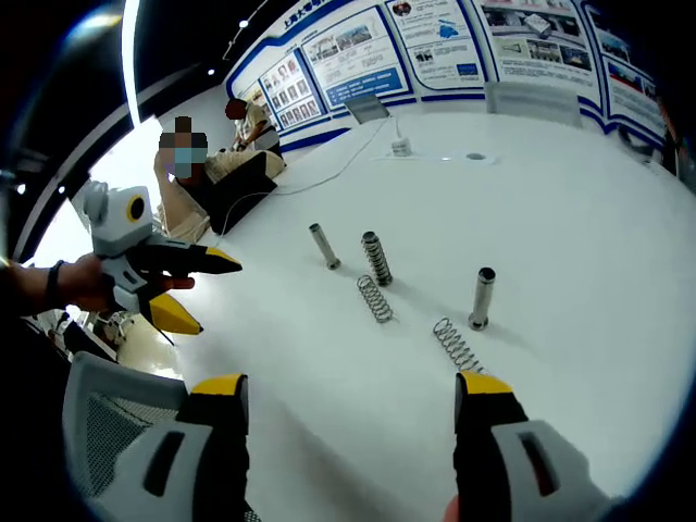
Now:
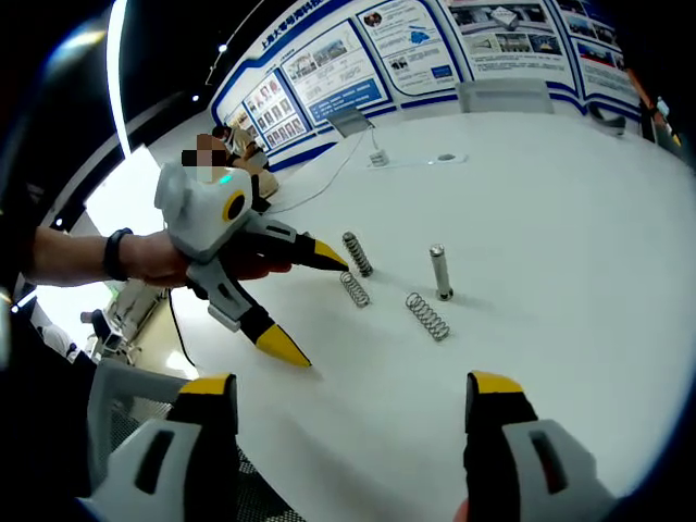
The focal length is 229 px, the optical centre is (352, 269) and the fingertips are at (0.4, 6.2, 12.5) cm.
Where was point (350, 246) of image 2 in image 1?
[371, 249]
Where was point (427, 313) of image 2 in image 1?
[456, 343]
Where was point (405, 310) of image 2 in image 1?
[430, 335]
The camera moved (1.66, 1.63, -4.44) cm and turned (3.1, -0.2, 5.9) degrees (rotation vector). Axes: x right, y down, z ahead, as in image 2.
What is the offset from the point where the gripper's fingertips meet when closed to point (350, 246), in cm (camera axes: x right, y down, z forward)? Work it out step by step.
In image 1: (371, 249)
Lens distortion: small
Without the rotation = (371, 249) rotated by (-3.1, 0.2, -5.9) degrees = (370, 260)
Parallax in x = 370 - 350 = 20 px
Pixels from centre = 370 - 352 = 18 px
Depth = (focal length × move right - pixels from centre × move ahead) / parallax = (229 × 1.66 - 18 × (-4.44)) / 20 = (380.14 - (-79.92)) / 20 = 460.06 / 20 = 23.0 cm
Right of the camera = (x - centre x) × depth / focal length = (350 - 352) × 23.0 / 229 = -0.2 cm
Down from the camera = (y - centre y) × depth / focal length = (246 - 269) × 23.0 / 229 = -2.3 cm
Offset = (right, down, depth) - fingertips = (-0.2, -2.3, 23.0) - (0.4, 6.2, 12.5) = (-0.6, -8.5, 10.5) cm
If I closed now, would that point be between the fingertips? no
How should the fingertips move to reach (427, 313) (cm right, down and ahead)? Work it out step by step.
In image 1: (456, 343)
Lens distortion: too large to triangulate
Estimated depth ≈ 18.7 cm
Right of the camera ≈ 6.5 cm
Down from the camera ≈ 3.8 cm
Offset = (right, down, depth) - fingertips = (6.5, 3.8, 18.7) - (0.4, 6.2, 12.5) = (6.1, -2.4, 6.2) cm
If I closed now, would that point be between the fingertips? no
